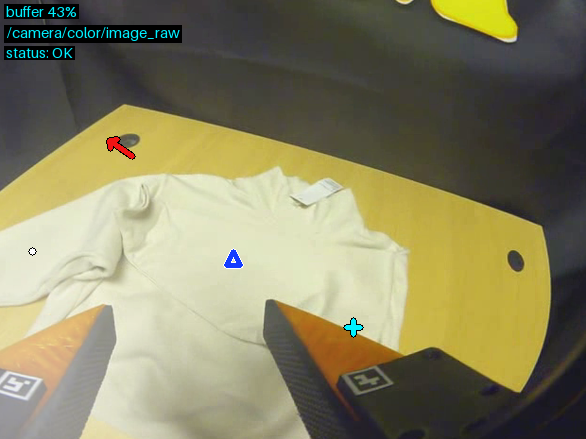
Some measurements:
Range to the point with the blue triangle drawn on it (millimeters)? 429 mm
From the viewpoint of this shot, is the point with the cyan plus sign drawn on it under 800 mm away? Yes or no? yes
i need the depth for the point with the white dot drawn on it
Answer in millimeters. 354 mm
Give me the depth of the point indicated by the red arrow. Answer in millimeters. 602 mm
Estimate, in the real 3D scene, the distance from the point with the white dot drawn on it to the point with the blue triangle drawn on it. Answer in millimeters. 333 mm
